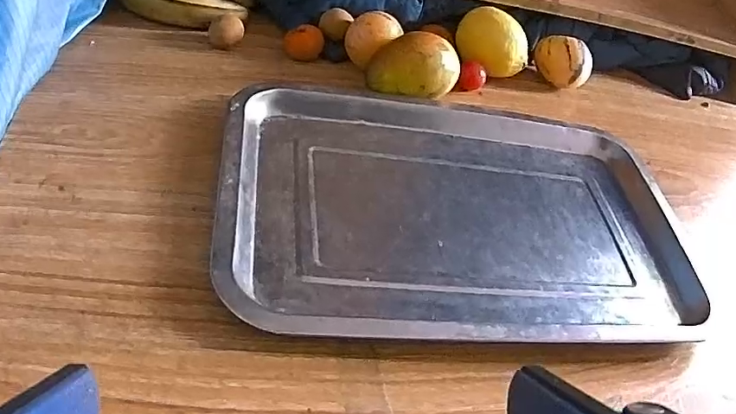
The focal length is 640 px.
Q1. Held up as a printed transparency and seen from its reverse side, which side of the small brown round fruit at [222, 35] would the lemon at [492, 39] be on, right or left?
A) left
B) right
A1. A) left

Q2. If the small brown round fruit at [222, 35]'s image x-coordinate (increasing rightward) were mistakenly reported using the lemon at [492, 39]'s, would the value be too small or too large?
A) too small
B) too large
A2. B) too large

